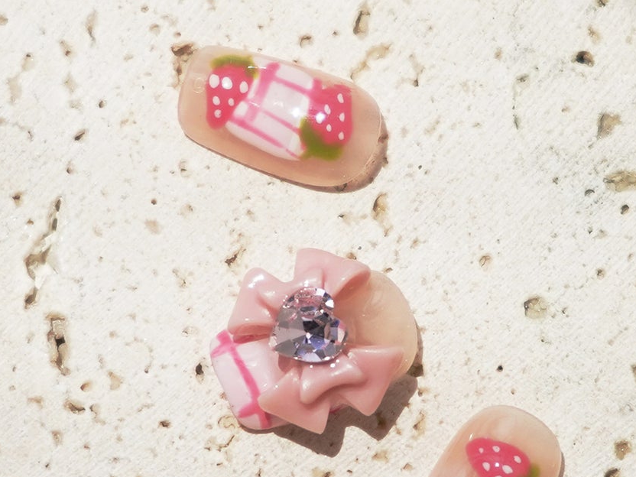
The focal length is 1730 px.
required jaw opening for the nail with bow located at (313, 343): 1.2 centimetres
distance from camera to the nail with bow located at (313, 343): 12.8 centimetres
